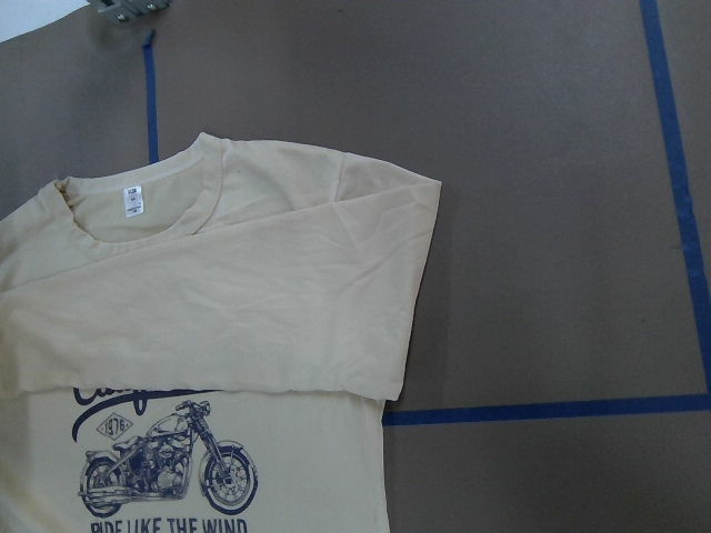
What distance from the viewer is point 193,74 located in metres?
0.454

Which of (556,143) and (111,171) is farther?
(111,171)

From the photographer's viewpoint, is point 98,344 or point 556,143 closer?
point 556,143

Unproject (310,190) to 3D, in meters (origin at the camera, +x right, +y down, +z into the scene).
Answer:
(-0.036, -0.058, 0.403)

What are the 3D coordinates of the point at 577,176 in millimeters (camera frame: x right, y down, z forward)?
(149, -60, 346)

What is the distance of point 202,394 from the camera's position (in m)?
0.416

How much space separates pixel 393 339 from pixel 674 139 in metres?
0.224

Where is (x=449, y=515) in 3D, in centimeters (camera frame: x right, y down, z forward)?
(6.3, 17.1, 35.0)

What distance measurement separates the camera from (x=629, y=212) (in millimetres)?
334

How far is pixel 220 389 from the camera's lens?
41.0 cm

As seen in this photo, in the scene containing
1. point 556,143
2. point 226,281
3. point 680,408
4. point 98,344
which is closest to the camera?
point 680,408

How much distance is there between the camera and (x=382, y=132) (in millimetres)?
393

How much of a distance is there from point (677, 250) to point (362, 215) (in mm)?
208

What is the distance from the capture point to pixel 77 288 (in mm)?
469

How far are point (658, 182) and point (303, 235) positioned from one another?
0.247 metres

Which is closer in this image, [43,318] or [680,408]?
[680,408]

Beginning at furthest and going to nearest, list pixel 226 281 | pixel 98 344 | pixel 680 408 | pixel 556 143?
pixel 98 344, pixel 226 281, pixel 556 143, pixel 680 408

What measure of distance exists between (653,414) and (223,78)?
41.3 cm

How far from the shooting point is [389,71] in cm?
39.6

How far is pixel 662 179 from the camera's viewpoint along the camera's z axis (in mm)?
330

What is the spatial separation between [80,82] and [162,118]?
0.109 m

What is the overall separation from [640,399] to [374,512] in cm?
19.3

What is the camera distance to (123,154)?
47.0cm
